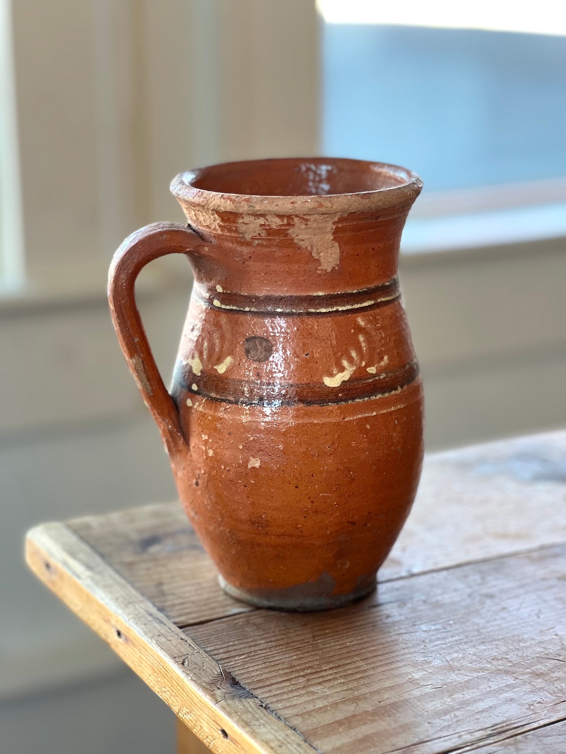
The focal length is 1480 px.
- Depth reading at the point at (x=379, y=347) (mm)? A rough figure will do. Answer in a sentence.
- Seen from the camera, the point at (x=379, y=347) lies at a depth of 709 millimetres.
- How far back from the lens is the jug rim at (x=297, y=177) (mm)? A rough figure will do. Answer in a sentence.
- The jug rim at (x=297, y=177) lies at roughly 784 millimetres from the camera.
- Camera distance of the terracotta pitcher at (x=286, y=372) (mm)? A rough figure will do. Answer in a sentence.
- The range from the camera to the terracotta pitcher at (x=286, y=372) is 697 millimetres.
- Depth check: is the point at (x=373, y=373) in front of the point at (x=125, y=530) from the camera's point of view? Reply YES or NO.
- YES
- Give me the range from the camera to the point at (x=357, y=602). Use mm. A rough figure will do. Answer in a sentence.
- The distance between the lens and the point at (x=357, y=602) is 758 millimetres.
